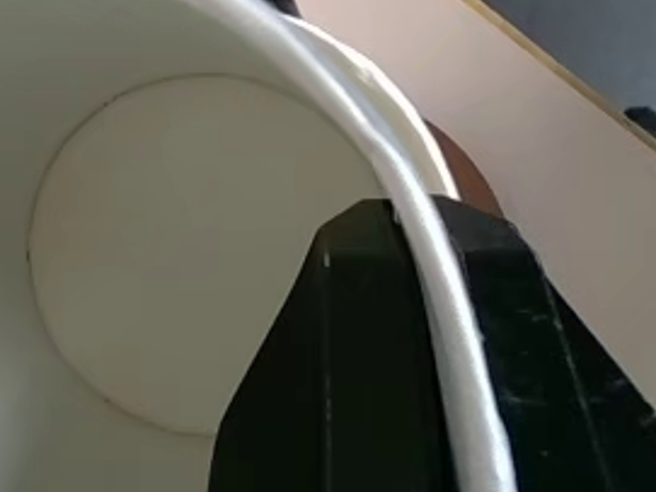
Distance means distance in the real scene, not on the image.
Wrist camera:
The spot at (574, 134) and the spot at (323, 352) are ten inches apart.
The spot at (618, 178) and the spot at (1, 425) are eight inches apart.
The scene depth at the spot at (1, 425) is five inches.
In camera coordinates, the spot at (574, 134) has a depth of twelve inches.
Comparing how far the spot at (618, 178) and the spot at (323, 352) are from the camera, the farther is the spot at (618, 178).
